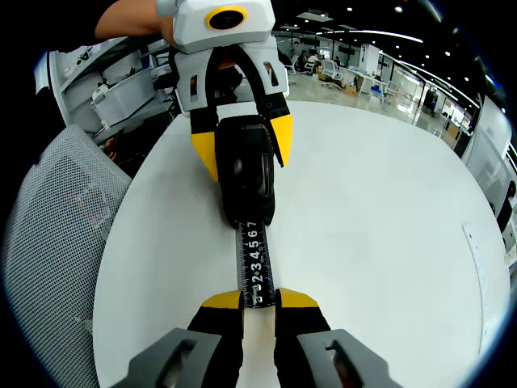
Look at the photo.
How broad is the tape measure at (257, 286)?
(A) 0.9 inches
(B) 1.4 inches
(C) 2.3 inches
A
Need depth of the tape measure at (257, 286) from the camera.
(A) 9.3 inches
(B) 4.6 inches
B
